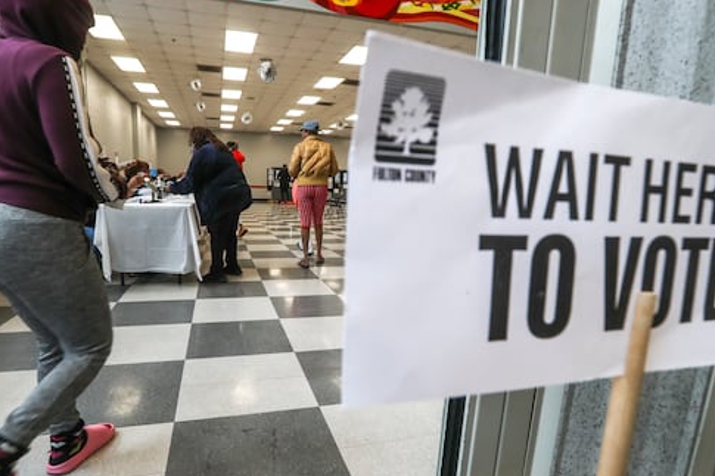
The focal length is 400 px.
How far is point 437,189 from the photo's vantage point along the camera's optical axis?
1.15 feet

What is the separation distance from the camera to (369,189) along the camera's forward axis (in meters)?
0.32

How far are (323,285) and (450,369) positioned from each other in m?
2.70

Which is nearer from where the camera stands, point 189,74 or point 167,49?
point 167,49

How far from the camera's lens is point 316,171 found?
3.28 meters

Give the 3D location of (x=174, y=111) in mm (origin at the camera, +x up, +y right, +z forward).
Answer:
(3696, -5382, 11610)

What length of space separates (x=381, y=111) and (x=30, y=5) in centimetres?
85

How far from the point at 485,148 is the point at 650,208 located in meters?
0.20

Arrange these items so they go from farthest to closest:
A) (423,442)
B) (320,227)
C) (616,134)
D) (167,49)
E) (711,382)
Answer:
(167,49)
(320,227)
(423,442)
(711,382)
(616,134)

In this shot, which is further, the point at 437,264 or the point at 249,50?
the point at 249,50

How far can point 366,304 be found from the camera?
34 centimetres

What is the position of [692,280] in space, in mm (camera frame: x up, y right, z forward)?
(-48, 361, 460)

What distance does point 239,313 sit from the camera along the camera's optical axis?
230cm

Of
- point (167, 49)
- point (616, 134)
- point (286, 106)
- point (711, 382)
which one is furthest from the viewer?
point (286, 106)

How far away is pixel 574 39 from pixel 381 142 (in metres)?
0.50

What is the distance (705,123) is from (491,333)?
0.32m

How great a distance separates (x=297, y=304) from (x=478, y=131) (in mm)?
2275

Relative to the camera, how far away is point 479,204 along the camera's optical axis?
37cm

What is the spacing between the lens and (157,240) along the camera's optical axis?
108 inches

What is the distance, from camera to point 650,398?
61cm

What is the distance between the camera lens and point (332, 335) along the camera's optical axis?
2030 mm

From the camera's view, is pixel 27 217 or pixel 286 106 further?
pixel 286 106

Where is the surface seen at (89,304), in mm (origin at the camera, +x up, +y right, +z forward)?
(-145, -587, 830)
